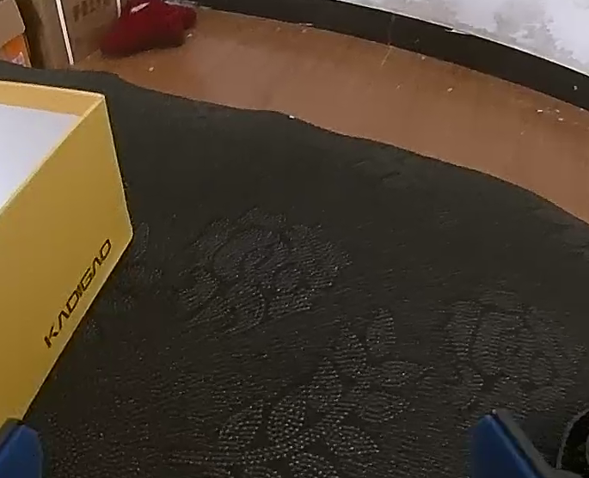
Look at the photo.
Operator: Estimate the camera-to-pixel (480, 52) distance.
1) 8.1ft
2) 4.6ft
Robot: 2
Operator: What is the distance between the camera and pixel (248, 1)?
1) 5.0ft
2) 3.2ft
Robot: 1
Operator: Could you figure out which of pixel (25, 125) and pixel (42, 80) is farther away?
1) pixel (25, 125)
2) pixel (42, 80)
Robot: 2
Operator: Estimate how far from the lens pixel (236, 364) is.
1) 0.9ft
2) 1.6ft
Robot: 1
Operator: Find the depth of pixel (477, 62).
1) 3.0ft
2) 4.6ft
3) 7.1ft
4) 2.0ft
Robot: 2
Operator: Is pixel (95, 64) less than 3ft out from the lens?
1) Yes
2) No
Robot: 2
